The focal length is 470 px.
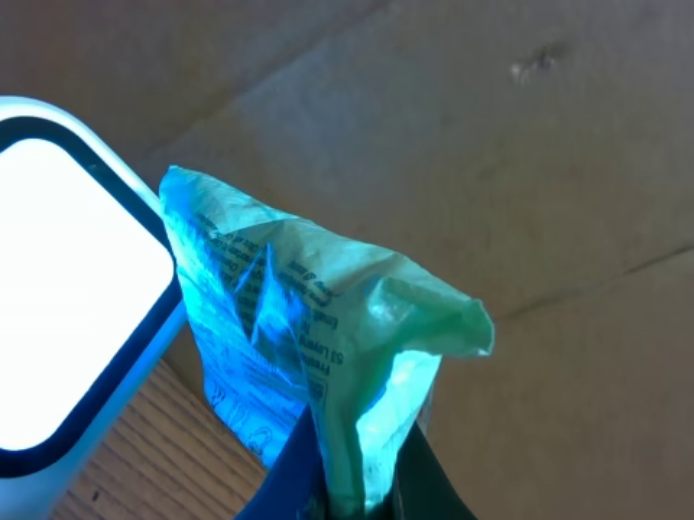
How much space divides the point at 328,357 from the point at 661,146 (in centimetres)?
16.4

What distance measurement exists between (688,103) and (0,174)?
0.720 ft

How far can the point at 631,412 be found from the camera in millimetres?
224

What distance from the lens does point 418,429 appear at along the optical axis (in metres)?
0.08

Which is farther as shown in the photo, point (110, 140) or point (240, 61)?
point (110, 140)

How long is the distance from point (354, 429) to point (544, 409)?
0.20m

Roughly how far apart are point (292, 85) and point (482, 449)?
208mm

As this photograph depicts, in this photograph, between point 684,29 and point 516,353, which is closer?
point 684,29

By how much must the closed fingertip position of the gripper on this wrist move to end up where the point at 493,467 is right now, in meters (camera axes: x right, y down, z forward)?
(0.078, 0.081, 0.162)

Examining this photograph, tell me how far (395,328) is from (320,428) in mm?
19

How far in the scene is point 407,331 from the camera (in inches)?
2.78

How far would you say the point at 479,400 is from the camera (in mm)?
237

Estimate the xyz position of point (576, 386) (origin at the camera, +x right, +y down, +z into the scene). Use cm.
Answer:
(11.1, 6.1, 22.3)

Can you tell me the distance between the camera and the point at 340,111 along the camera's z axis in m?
0.18

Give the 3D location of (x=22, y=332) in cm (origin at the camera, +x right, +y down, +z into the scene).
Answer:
(-8.6, 1.9, 12.6)

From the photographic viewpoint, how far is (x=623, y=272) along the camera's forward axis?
0.19 meters

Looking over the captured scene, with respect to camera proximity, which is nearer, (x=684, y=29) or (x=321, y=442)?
(x=321, y=442)

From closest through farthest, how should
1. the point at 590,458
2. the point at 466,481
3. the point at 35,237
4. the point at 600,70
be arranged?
1. the point at 35,237
2. the point at 600,70
3. the point at 590,458
4. the point at 466,481

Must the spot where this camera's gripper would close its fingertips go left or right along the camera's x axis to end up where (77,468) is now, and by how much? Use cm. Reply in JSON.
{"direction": "left", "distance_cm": 7.8}

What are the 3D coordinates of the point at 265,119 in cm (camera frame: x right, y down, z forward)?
(-3.3, -5.7, 19.2)

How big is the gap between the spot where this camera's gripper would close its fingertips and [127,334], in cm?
8.9

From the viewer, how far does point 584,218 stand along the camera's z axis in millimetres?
185

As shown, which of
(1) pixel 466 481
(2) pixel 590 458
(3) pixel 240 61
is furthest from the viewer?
(1) pixel 466 481

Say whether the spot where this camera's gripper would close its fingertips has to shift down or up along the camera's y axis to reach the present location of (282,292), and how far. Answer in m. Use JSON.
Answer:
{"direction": "up", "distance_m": 0.029}

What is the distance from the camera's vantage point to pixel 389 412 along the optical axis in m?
0.07

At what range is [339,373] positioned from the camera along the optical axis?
7.0cm
